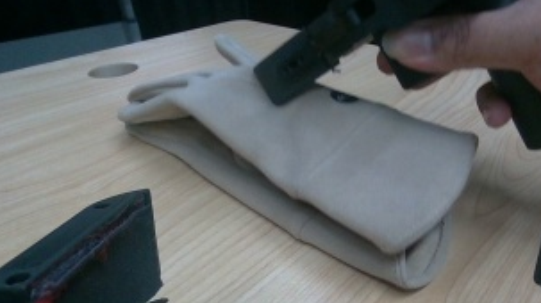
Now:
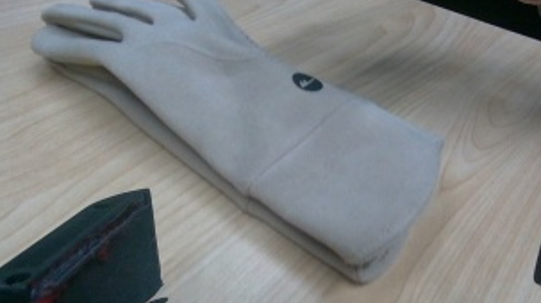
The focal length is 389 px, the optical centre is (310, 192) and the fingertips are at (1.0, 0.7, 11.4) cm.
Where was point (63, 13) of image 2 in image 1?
[142, 85]
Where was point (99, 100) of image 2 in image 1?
[169, 158]
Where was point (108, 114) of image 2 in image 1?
[177, 169]
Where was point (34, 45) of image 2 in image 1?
[119, 113]
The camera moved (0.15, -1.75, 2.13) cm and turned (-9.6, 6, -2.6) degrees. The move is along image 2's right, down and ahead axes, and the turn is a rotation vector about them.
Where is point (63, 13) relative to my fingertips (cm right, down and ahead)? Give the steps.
Same point in image 1: (142, 85)
Lens distortion: small, but there's too little parallax to triangulate reliably
Estimated depth ≈ 22.4 cm
Right of the camera ≈ -14.4 cm
Down from the camera ≈ -10.5 cm
Offset = (right, down, depth) - fingertips = (-14.4, -10.5, 22.4) - (1.0, 0.7, 11.4) = (-15.4, -11.2, 11.0) cm
If I closed now, would that point be between the fingertips? no
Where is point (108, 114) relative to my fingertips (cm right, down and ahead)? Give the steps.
Same point in image 1: (177, 169)
Lens distortion: small
Without the rotation = (177, 169) rotated by (9.6, -6, 2.6) degrees = (128, 92)
Shift in y = 92 - 114 = -22 px
Pixels from centre = 92 - 192 = -100 px
Depth = (focal length * move down - pixels from centre * move ahead) / shift = (389 * (-1.75) - (-100) * 2.13) / (-22) = (-680.75 - (-213)) / (-22) = -467.75 / (-22) = 21.3 cm
Right of the camera = (x - centre x) * depth / focal length = (108 - 310) * 21.3 / 389 = -11.1 cm
Down from the camera = (y - centre y) * depth / focal length = (114 - 192) * 21.3 / 389 = -4.3 cm
Offset = (right, down, depth) - fingertips = (-11.1, -4.3, 21.3) - (1.0, 0.7, 11.4) = (-12.1, -5.0, 9.9) cm
If I closed now, would that point be between the fingertips? no
